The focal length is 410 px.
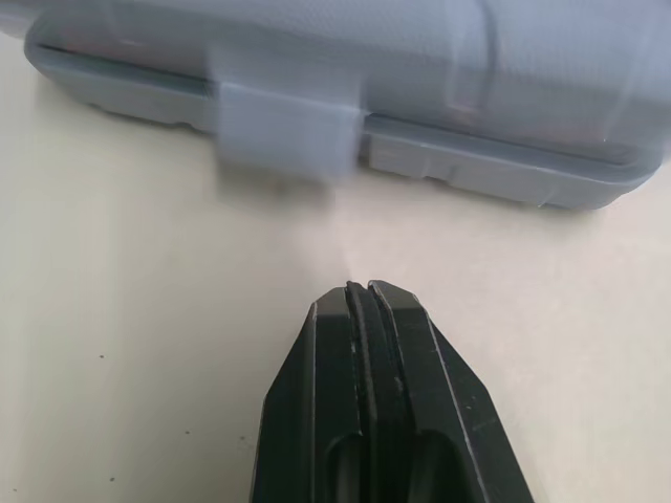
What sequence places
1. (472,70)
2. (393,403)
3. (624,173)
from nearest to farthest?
(393,403)
(472,70)
(624,173)

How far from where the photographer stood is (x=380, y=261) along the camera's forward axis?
0.109 m

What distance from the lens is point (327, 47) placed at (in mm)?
81

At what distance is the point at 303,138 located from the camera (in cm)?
9.5

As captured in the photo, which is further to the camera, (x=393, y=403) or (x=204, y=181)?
(x=204, y=181)

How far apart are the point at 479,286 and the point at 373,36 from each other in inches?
2.61

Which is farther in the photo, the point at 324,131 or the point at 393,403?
the point at 324,131

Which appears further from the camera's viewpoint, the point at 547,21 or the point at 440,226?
the point at 440,226

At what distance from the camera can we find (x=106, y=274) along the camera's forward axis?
0.345 feet

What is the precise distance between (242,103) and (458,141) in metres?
0.052

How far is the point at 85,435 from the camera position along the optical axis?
0.089 metres

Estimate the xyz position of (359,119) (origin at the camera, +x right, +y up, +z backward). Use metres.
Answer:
(0.005, 0.031, -0.095)

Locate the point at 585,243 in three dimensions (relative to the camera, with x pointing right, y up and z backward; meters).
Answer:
(0.068, 0.002, -0.111)

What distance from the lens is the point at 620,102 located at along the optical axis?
0.081m

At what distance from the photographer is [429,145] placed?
100mm

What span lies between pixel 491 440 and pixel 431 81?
68 mm

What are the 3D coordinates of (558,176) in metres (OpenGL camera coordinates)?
(0.056, 0.019, -0.102)

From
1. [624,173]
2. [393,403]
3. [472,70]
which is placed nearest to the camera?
[393,403]

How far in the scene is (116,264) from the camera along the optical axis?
0.348 feet

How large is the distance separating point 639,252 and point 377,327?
0.086 m

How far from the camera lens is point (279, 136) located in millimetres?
95

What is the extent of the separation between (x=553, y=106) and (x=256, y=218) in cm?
7.5

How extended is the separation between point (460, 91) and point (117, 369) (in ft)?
0.324
